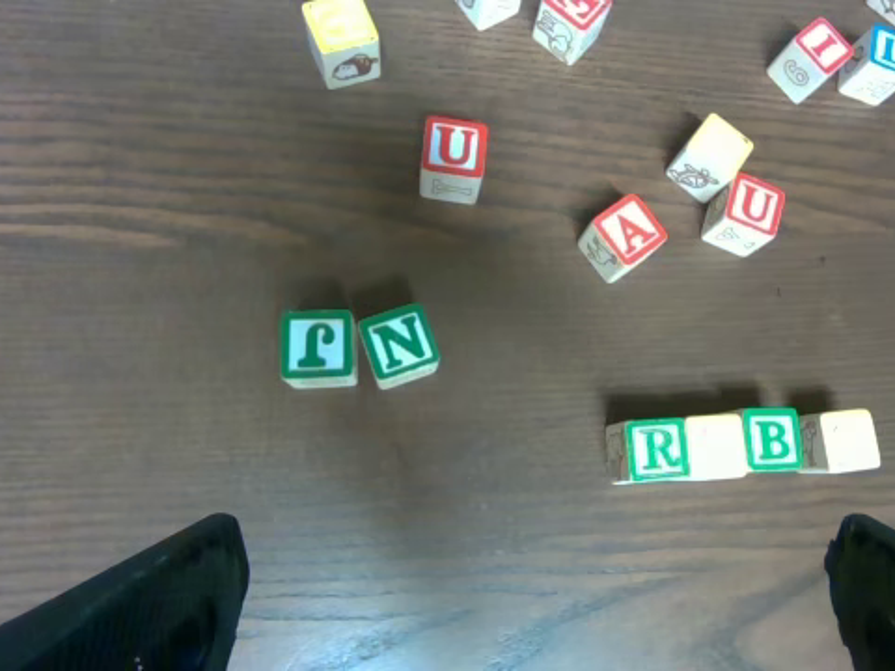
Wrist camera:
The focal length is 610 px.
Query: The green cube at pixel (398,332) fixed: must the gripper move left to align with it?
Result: Yes
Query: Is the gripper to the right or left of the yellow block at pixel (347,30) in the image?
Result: right
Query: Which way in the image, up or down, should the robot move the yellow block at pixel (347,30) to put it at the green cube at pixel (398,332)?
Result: down
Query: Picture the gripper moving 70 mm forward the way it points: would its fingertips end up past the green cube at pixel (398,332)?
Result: No
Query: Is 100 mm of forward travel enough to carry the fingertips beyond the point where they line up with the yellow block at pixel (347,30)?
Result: No
